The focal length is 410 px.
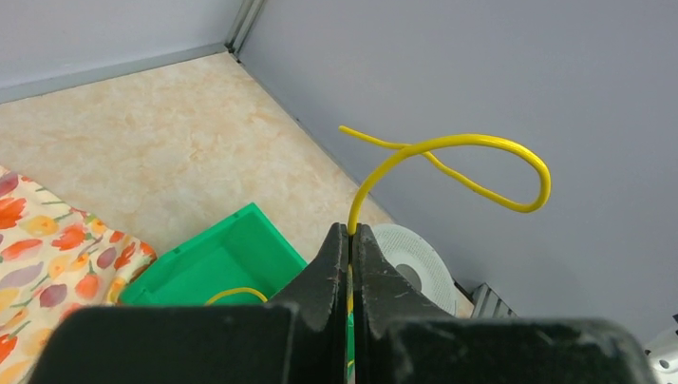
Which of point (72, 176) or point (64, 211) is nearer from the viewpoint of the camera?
point (64, 211)

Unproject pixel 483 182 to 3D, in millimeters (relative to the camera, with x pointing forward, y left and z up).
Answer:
(747, -267, 18)

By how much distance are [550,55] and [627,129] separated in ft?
0.53

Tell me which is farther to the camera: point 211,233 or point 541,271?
point 541,271

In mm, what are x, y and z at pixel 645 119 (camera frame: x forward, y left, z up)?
(579, -449, 106)

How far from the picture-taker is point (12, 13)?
48.8cm

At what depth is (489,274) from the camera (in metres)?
0.83

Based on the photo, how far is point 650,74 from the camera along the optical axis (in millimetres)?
552

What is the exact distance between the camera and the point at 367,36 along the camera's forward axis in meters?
0.74

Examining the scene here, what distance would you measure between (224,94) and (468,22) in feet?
1.45

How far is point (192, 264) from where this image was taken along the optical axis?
53.4 cm

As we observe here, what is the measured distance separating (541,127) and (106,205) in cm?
65.0

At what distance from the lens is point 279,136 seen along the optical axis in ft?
2.52

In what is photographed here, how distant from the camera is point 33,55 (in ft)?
1.81

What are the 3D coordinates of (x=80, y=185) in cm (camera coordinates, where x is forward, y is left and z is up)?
(52.1, 32.4, 0.8)

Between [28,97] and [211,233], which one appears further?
[28,97]

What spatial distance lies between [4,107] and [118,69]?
0.578ft

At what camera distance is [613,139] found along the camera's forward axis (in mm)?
611

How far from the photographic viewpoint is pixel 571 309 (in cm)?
77.4

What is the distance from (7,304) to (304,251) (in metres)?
0.36

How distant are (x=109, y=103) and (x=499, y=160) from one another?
617 mm

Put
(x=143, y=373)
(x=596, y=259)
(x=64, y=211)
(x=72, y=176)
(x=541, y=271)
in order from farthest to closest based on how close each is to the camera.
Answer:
1. (x=541, y=271)
2. (x=596, y=259)
3. (x=72, y=176)
4. (x=64, y=211)
5. (x=143, y=373)

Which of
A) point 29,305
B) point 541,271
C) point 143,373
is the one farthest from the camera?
point 541,271
